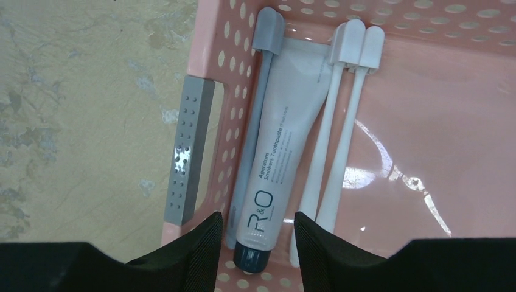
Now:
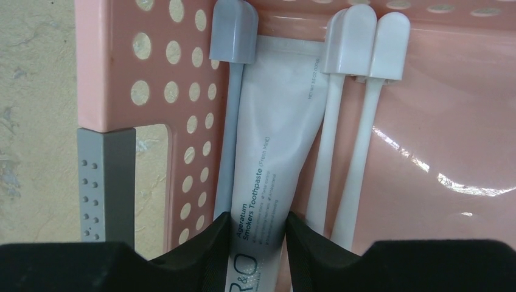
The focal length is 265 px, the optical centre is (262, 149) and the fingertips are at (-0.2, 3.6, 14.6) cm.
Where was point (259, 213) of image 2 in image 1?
[277, 159]
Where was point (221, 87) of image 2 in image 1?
[253, 70]
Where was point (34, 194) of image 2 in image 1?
[70, 158]
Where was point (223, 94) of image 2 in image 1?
[254, 75]
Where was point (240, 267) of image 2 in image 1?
[259, 201]
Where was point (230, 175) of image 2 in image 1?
[256, 134]
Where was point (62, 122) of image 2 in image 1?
[108, 95]
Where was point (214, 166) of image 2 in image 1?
[242, 129]
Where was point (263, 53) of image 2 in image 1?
[286, 49]
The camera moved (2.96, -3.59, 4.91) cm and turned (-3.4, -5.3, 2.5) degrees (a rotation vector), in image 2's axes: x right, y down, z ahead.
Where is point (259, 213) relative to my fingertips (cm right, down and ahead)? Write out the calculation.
In image 1: (277, 159)
Lens distortion: small
Without the rotation = (277, 159) rotated by (3.4, 5.3, -2.5) degrees = (302, 142)
Disparity in y = 142 - 213 = -71 px
Pixels from centre = 142 - 149 = -7 px
Depth = (focal length * move down - pixels from centre * move ahead) / disparity = (265 * (-3.59) - (-7) * 4.91) / (-71) = (-951.35 - (-34.37)) / (-71) = -916.98 / (-71) = 12.9 cm
Right of the camera = (x - centre x) * depth / focal length = (259 - 262) * 12.9 / 265 = -0.1 cm
Down from the camera = (y - centre y) * depth / focal length = (213 - 149) * 12.9 / 265 = 3.1 cm
Offset = (right, down, depth) - fingertips = (-0.1, 3.1, 12.9) - (-0.2, 3.6, 14.6) = (0.1, -0.5, -1.7) cm
Would closing now pinch that exact spot? maybe
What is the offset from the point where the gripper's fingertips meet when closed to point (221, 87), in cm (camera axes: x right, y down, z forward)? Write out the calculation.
In image 1: (253, 70)
Lens distortion: small
Without the rotation = (253, 70) rotated by (3.4, 5.3, -2.5) degrees = (274, 52)
Disparity in x = 274 - 221 = 53 px
Pixels from centre = 274 - 262 = 12 px
Depth = (focal length * move right - pixels from centre * move ahead) / disparity = (265 * 2.96 - 12 * 4.91) / 53 = (784.4 - 58.92) / 53 = 725.48 / 53 = 13.7 cm
Right of the camera = (x - centre x) * depth / focal length = (221 - 262) * 13.7 / 265 = -2.1 cm
Down from the camera = (y - centre y) * depth / focal length = (87 - 149) * 13.7 / 265 = -3.2 cm
Offset = (right, down, depth) - fingertips = (-2.1, -3.2, 13.7) - (-0.2, 3.6, 14.6) = (-1.9, -6.8, -0.9) cm
Would closing now pinch that exact spot? no
